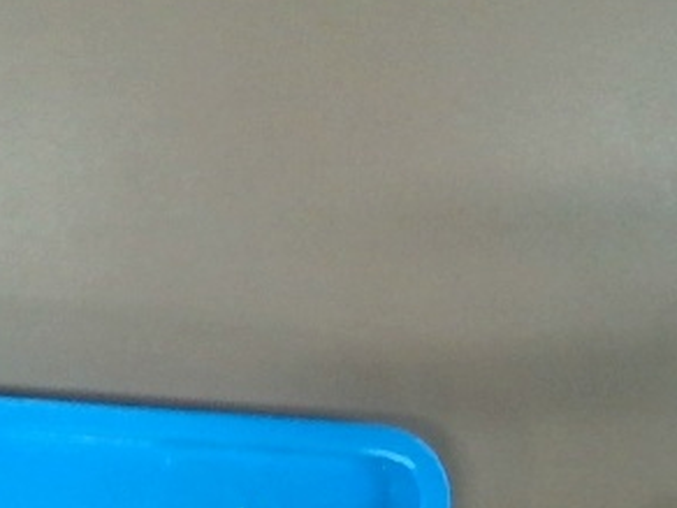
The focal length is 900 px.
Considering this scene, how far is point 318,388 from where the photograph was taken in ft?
1.497

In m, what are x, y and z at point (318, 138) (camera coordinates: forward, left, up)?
(0.449, 0.010, 0.057)

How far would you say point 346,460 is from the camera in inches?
18.03

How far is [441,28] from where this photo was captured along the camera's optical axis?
1.482 ft

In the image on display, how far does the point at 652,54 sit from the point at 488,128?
3.58 inches

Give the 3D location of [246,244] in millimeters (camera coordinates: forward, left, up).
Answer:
(448, 46, 5)

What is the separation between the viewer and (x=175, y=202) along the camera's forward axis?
1.456 ft

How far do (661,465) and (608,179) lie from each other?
0.152 metres

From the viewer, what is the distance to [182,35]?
0.439 metres

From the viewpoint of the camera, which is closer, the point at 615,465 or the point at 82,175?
the point at 82,175

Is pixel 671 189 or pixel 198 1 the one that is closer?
pixel 198 1

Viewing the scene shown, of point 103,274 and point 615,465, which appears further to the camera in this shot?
point 615,465

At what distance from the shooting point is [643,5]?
18.15 inches

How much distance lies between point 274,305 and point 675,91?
0.229 meters

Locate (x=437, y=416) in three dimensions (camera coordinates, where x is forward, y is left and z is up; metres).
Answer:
(0.463, -0.050, -0.083)

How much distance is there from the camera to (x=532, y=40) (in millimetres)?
456

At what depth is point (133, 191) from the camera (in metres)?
0.441

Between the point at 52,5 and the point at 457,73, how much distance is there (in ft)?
0.663

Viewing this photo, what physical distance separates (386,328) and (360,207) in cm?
6.2

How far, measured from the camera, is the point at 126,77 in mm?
438

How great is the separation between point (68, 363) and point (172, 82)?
149 mm
